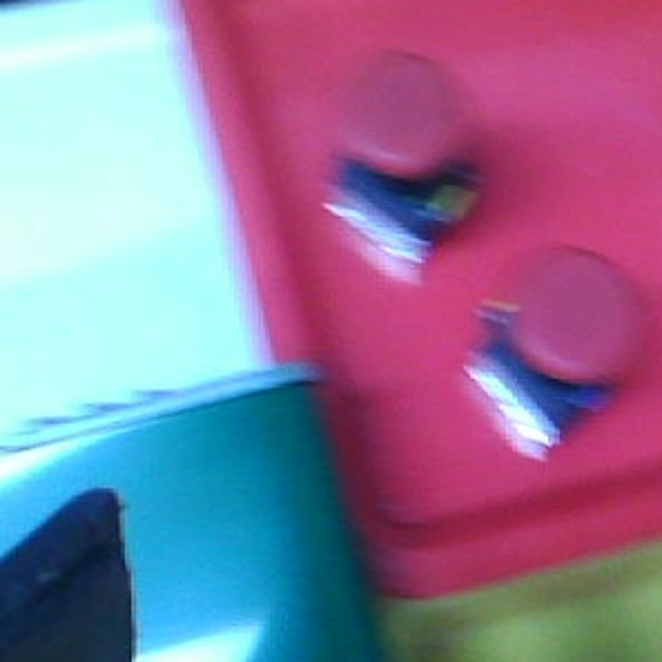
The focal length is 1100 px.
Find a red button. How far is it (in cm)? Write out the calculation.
Pixel: (578, 324)
Endpoints: (565, 379), (594, 255)
Span in pixels = sqrt((594 - 565)**2 + (379 - 255)**2) = 127 px
True span ~ 3.5 cm
Depth = focal length * true span / span in pixels = 1100 * 3.5 / 127 = 30.3 cm
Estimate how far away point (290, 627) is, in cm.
27.6
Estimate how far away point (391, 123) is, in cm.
31.3
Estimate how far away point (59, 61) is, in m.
0.397
